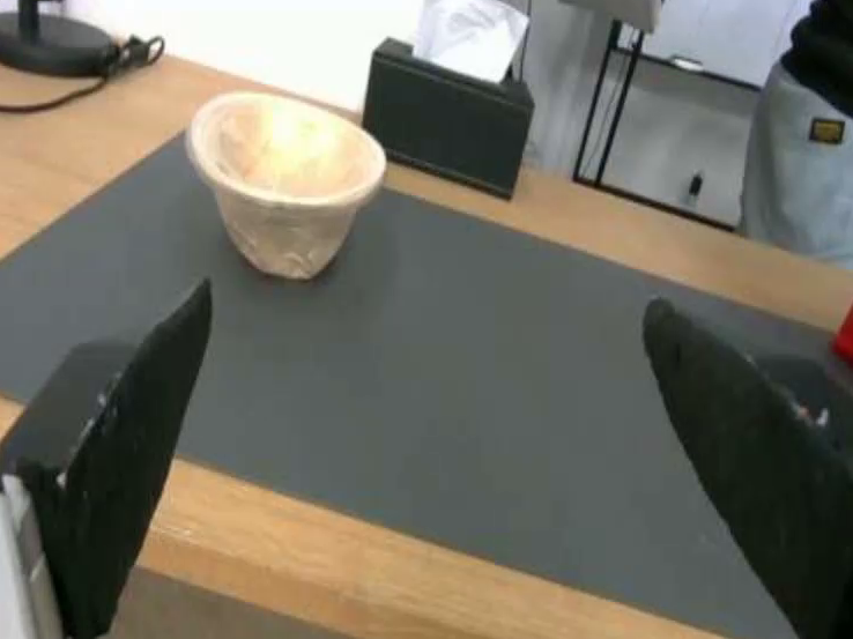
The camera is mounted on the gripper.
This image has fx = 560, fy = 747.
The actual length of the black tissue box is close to 19.1 cm.
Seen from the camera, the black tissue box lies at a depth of 66.6 cm.
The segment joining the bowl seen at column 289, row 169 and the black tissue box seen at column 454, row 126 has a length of 25.0 cm.
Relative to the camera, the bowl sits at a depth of 49.5 cm.
